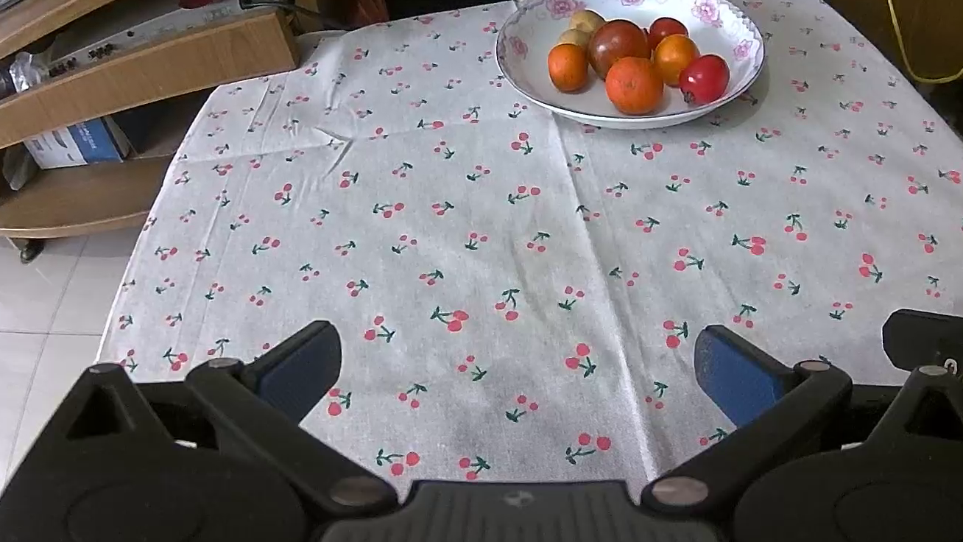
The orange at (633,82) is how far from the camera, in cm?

31.8 centimeters from the camera.

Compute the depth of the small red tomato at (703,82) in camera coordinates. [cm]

Maybe 31.5 centimeters.

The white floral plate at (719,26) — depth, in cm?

That's 37.3 centimeters.

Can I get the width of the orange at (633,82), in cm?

I'd put it at 3.6 centimeters.

